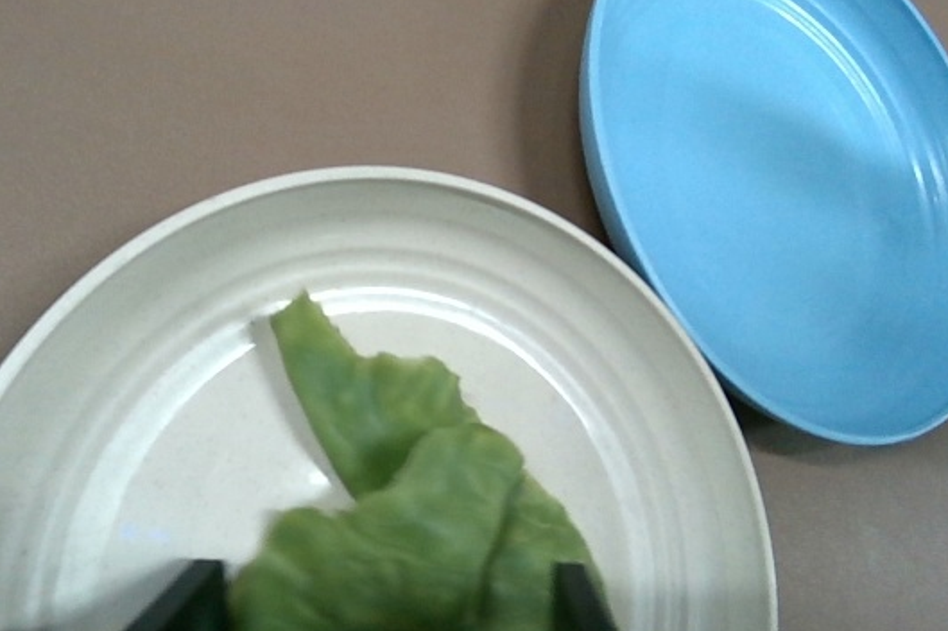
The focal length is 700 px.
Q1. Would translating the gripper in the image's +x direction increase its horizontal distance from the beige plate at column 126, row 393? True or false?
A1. true

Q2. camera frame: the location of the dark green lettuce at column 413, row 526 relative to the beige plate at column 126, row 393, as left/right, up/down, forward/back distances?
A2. 6.0cm to the right, 2.9cm down and 0.6cm forward

